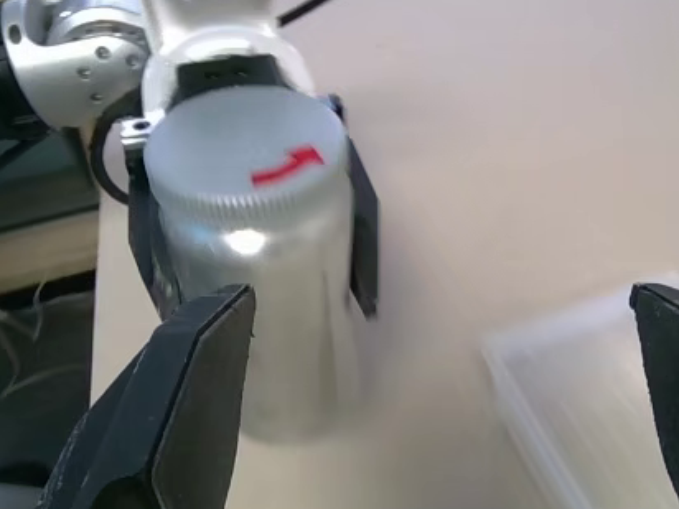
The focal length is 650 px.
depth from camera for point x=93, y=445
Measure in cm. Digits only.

8.1

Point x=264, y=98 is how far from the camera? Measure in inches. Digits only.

7.4

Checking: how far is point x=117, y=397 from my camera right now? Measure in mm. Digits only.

89

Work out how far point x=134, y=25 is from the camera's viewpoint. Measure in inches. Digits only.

10.2

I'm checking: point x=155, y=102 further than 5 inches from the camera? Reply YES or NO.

YES

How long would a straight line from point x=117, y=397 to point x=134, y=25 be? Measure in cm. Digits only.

20.8

